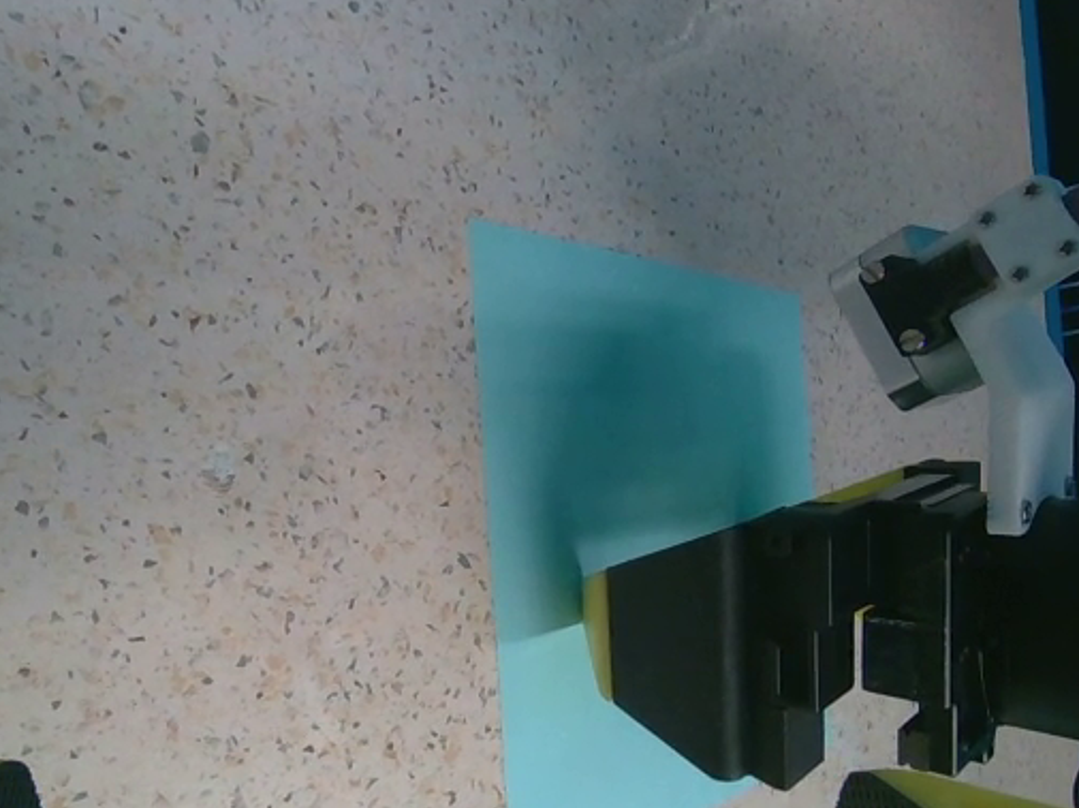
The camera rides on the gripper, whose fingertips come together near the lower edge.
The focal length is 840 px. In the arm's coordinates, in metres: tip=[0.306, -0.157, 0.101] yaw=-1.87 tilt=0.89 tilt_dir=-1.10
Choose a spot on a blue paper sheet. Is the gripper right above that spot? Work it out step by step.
Blue paper sheet: pixel (644, 387)
Going straight down, the gripper lands at: (128, 709)
Gap right in the image ≈ 0.168 m
Gap up in the image ≈ 0.089 m
Image right, in the arm's axes = (cos(yaw), sin(yaw)) = (cos(-1.87), sin(-1.87)) = (-0.295, -0.956)
Image up, in the arm's axes = (-sin(yaw), cos(yaw)) = (0.956, -0.295)
Move = gap right × image right + gap up × image up = 0.168 × (-0.295, -0.956) + 0.089 × (0.956, -0.295) = (0.036, -0.187) m
Goal = tip + move = (0.306, -0.157) + (0.036, -0.187) = (0.342, -0.344) m
Distance to move = √(0.036² + (-0.187)²) = 0.190 m
Lined up (within 0.02 m)? 0.190 ≥ 0.02, so no
